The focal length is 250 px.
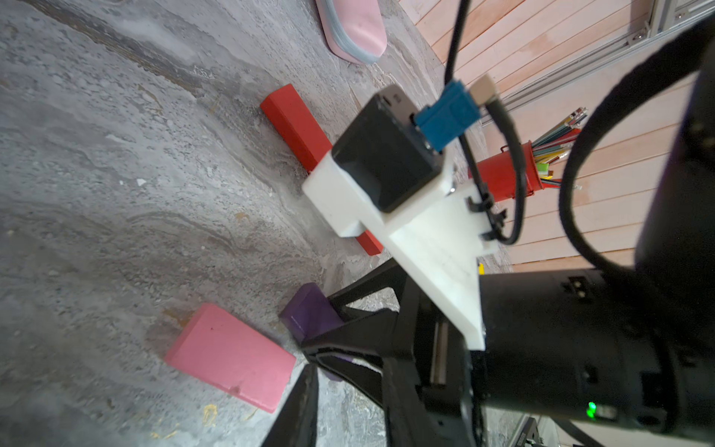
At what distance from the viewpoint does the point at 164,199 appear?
13.0cm

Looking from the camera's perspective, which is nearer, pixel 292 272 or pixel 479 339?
pixel 479 339

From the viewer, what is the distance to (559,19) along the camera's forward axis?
545 millimetres

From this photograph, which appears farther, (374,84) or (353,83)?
(374,84)

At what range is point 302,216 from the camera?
192mm

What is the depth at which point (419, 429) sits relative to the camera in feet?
0.206

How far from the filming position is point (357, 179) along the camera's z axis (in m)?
0.080

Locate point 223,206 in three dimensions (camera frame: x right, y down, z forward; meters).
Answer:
(-0.076, -0.013, 0.151)

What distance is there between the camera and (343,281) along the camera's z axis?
0.208 metres

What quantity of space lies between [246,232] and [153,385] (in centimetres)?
8.2

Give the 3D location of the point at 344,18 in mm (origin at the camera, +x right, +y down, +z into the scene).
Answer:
(-6, -186, 236)

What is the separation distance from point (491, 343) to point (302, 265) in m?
0.123

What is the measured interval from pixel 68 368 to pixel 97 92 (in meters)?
0.115

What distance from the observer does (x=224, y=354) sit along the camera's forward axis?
12.2cm

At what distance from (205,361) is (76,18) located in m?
0.165

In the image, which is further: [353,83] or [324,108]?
[353,83]

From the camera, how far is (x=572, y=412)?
0.092 m

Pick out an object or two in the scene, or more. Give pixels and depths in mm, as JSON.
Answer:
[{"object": "red block", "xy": [298, 127], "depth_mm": 188}]
